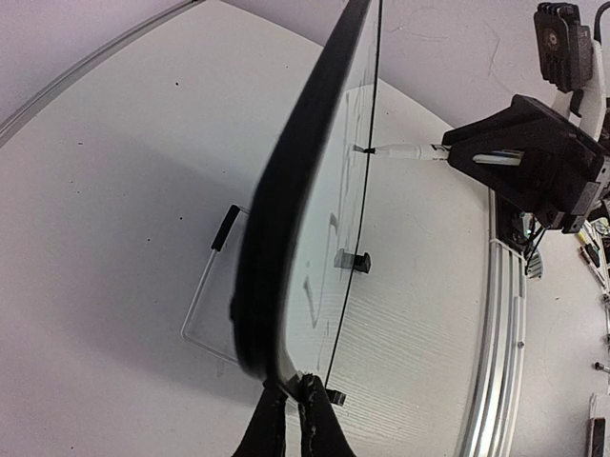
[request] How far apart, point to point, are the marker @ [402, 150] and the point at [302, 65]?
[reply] 17 in
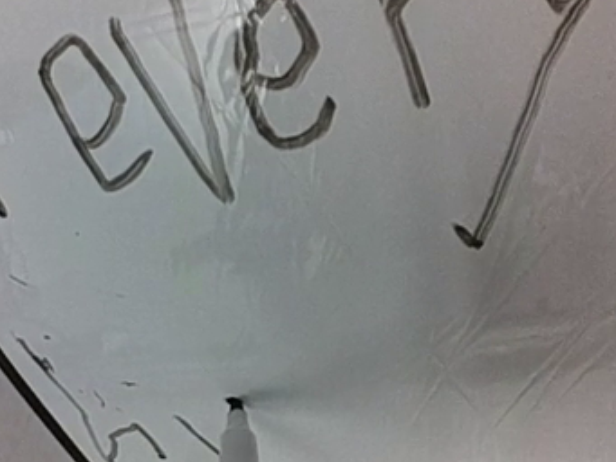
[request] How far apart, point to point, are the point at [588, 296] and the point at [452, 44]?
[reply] 2 in
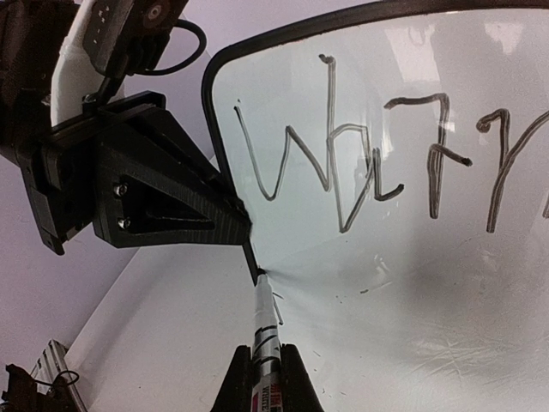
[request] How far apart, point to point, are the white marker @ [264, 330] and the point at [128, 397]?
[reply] 16 in
